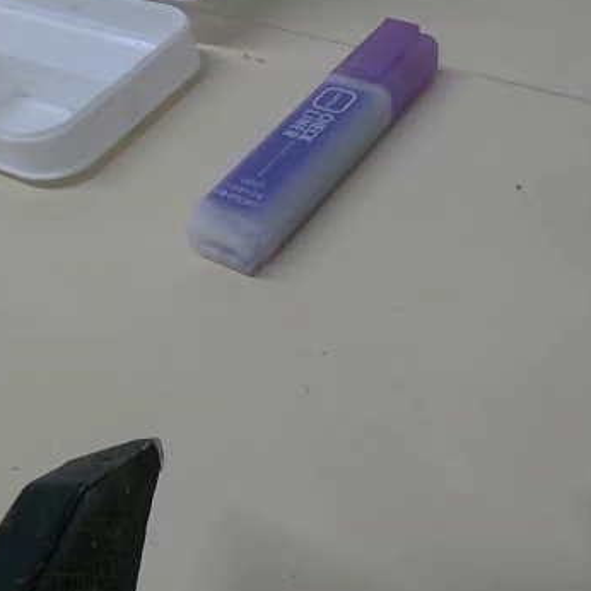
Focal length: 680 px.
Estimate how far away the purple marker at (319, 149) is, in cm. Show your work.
Physical size ~ 2.6 cm
Opposite edges: (288, 118), (346, 176)
Apparent size = sqrt((346 - 288)**2 + (176 - 118)**2) = 82 px
Distance from the camera = focal length * physical size / apparent size = 680 * 2.6 / 82 = 21.6 cm
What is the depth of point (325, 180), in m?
0.206
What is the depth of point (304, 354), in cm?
17.8
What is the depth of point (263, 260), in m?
0.197
